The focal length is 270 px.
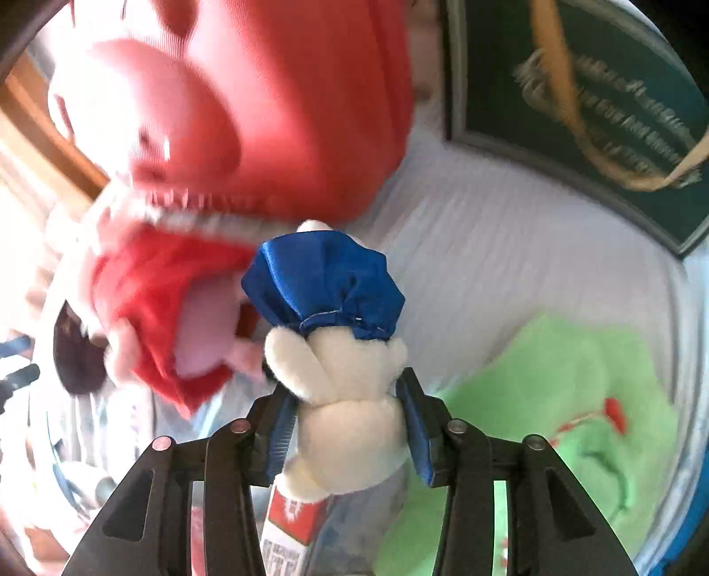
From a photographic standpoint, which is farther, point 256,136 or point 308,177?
point 308,177

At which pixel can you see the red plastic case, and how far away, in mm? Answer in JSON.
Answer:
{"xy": [275, 102], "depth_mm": 84}

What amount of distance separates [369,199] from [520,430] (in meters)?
0.147

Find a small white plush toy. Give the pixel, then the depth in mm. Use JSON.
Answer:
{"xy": [344, 412], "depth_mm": 79}

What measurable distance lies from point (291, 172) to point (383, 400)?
11.3 centimetres

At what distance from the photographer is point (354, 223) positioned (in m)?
0.167

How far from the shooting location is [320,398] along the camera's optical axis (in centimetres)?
8.0

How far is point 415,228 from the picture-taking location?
15.6 cm

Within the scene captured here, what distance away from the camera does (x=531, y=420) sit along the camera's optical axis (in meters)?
0.087

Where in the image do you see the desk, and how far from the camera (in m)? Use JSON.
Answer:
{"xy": [510, 248], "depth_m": 0.140}

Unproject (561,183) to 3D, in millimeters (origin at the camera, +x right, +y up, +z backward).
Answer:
(164, 92, -148)

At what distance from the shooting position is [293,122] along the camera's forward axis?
9.4 cm

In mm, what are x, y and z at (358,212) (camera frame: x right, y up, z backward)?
(6, 55, -163)

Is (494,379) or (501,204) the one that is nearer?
(494,379)

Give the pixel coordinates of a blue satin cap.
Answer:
(321, 286)

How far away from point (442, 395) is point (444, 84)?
0.203m

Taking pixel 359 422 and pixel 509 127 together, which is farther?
pixel 509 127

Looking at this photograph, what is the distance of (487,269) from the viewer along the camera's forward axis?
0.139m

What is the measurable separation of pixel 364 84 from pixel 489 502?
157 mm

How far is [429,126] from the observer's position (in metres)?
0.188

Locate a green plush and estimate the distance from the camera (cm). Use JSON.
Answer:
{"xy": [563, 412], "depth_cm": 8.3}

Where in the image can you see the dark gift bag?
(590, 111)

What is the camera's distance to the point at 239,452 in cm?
6.3
